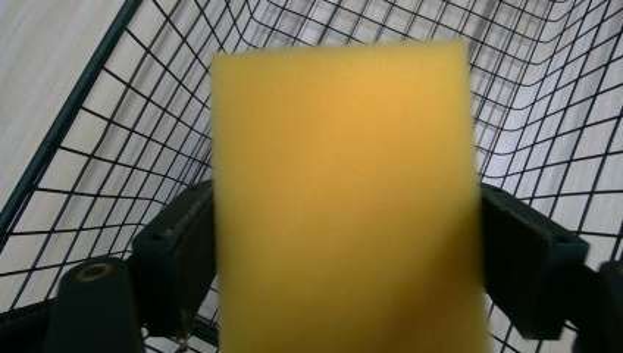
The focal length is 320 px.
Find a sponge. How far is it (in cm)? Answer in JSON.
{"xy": [346, 199], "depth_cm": 8.0}
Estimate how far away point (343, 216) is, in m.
0.080
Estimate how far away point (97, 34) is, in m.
0.168
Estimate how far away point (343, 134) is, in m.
0.080
